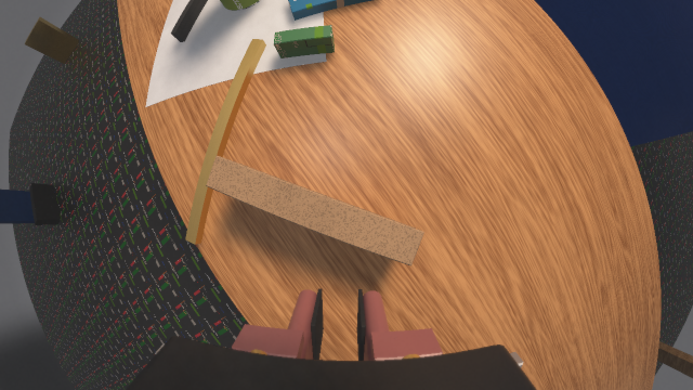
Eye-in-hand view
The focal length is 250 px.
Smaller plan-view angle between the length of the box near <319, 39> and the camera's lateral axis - 2°
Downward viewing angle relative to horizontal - 86°
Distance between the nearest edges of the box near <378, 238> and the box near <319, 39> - 11.5 cm
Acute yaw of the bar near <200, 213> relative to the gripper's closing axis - 74°
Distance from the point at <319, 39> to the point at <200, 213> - 19.8 cm
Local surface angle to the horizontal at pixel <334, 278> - 0°
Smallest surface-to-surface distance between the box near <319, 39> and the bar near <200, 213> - 2.0 cm
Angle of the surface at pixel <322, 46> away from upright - 0°
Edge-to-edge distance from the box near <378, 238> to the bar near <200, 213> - 2.8 cm
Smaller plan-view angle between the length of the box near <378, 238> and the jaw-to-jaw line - 19°
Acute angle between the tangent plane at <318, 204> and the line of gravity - 90°
